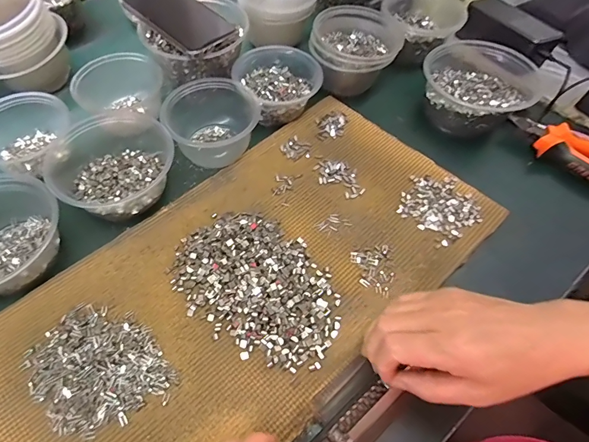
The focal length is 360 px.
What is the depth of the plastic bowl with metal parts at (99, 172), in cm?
41.4
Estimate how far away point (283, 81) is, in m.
0.458
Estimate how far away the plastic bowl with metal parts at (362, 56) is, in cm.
49.8
